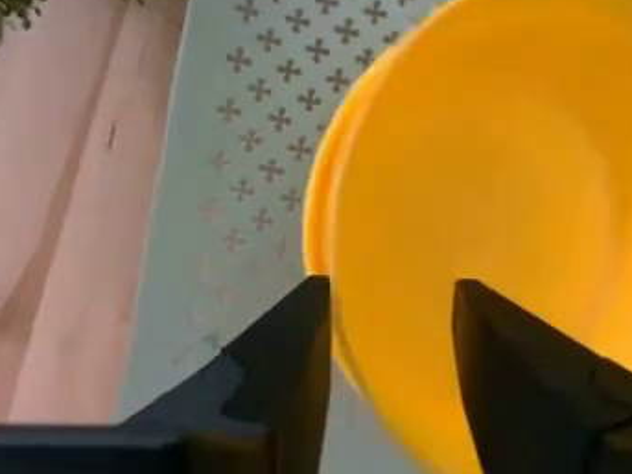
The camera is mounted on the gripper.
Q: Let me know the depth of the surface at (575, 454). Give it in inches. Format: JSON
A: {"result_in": 2.5}
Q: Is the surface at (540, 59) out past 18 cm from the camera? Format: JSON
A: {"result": false}
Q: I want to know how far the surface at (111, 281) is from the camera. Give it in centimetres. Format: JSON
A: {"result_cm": 34.5}
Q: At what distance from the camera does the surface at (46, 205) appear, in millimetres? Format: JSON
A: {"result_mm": 340}
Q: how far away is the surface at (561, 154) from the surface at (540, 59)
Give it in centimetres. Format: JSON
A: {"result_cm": 2.7}
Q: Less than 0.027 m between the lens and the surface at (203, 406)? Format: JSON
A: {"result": false}
